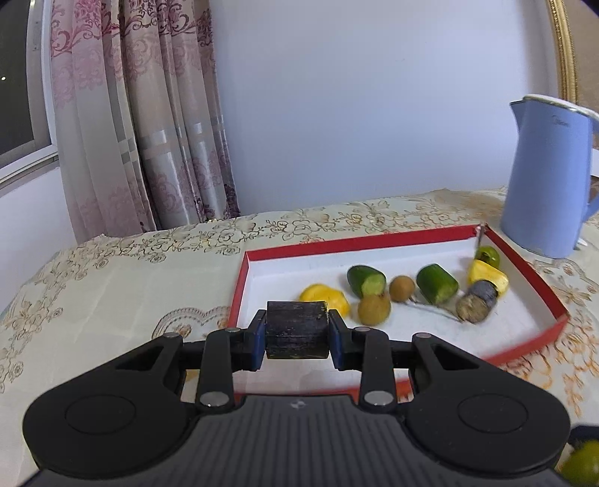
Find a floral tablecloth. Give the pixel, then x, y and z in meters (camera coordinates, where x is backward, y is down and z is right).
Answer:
(112, 277), at (-0.359, 0.043, -0.282)

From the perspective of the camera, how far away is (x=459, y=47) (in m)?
0.615

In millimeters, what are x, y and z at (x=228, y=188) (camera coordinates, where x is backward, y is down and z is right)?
(-1153, -257, -297)

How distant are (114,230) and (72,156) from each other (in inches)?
9.77

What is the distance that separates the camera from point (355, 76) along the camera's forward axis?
825 mm

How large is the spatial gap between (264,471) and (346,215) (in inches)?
17.00

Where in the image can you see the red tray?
(539,339)

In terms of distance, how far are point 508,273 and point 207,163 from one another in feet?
3.031

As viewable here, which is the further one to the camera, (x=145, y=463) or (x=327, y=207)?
(x=327, y=207)

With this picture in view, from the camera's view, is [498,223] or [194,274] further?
[498,223]

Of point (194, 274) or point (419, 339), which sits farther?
point (194, 274)

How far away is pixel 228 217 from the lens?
42.71 inches

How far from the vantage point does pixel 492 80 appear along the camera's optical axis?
2.068ft

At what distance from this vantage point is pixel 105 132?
0.554 m

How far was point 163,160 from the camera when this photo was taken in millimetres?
697

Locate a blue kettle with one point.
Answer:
(547, 176)

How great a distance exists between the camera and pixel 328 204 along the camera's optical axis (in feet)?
3.684

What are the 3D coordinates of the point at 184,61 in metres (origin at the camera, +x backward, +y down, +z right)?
(-0.716, -0.619, -0.373)

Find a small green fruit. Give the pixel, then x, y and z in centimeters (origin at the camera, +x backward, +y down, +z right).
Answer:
[487, 257], at (-26.6, 0.9, 21.6)

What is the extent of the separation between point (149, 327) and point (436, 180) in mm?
998

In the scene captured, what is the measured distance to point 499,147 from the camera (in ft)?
2.478
